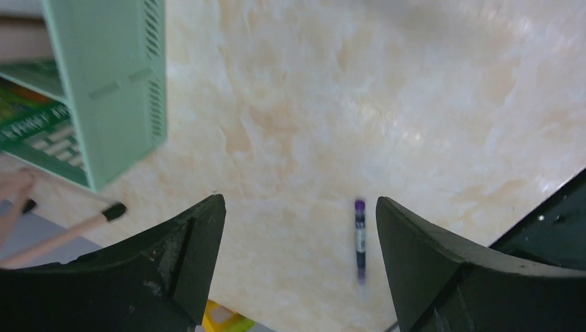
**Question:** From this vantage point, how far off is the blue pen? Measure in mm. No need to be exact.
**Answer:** 272mm

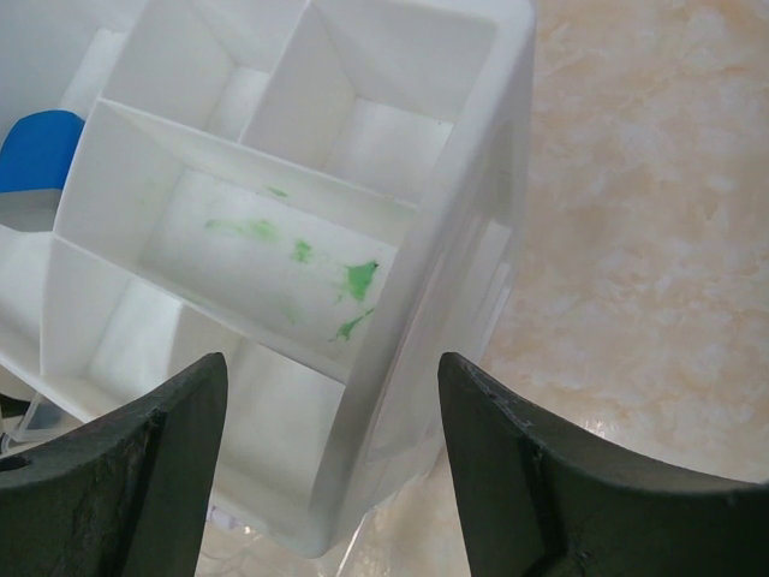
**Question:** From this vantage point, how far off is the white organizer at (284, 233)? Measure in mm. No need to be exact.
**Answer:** 205mm

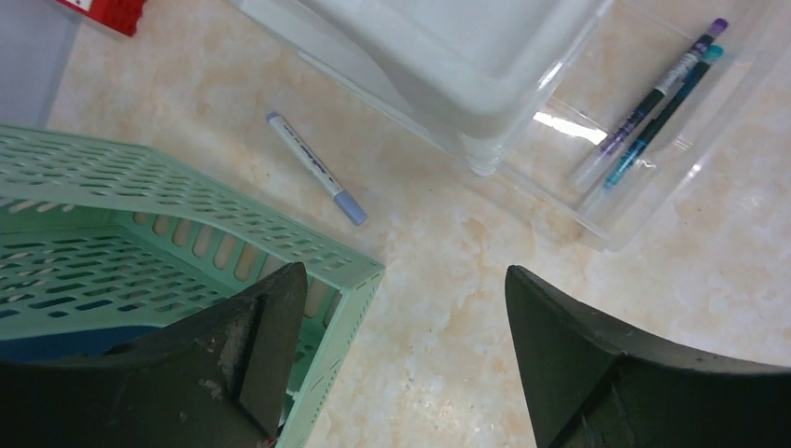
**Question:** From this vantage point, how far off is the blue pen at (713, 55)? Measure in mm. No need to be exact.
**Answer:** 270mm

